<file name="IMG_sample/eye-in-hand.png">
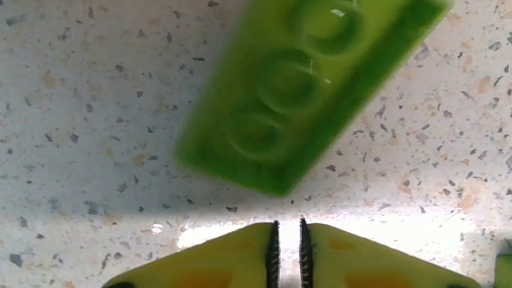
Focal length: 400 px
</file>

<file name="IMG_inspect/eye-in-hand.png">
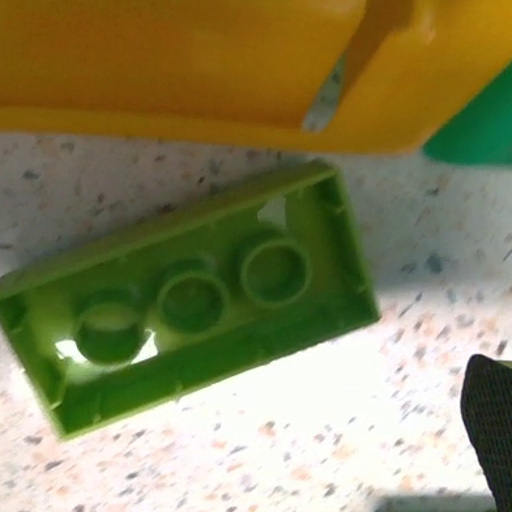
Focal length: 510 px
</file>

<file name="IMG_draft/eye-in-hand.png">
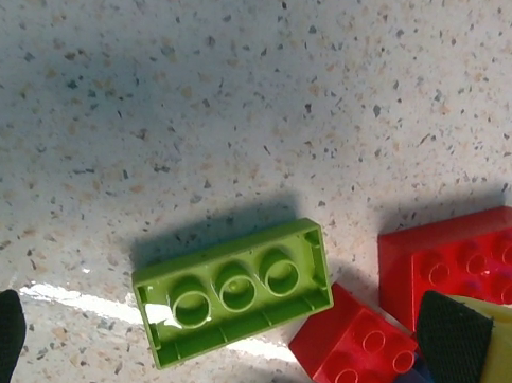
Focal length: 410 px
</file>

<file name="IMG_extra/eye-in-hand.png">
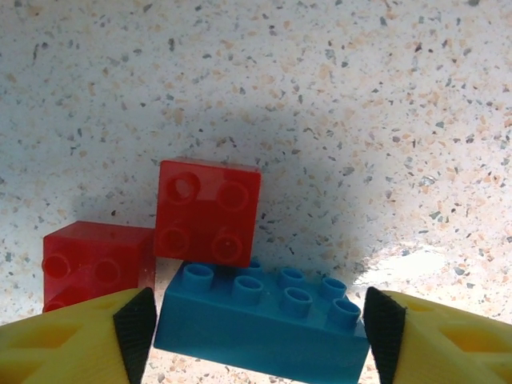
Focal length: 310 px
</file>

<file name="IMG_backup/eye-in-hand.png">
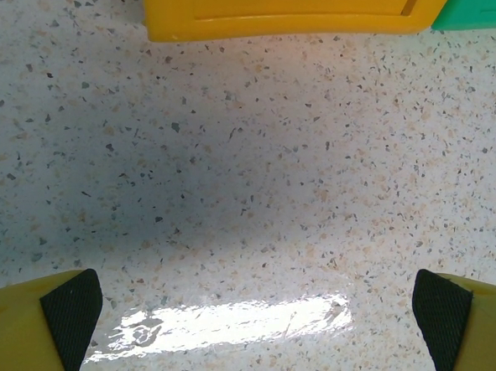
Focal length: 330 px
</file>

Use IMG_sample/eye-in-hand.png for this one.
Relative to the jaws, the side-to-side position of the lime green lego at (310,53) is 0.4 centimeters right.
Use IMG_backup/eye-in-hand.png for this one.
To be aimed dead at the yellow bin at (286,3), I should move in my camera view up.
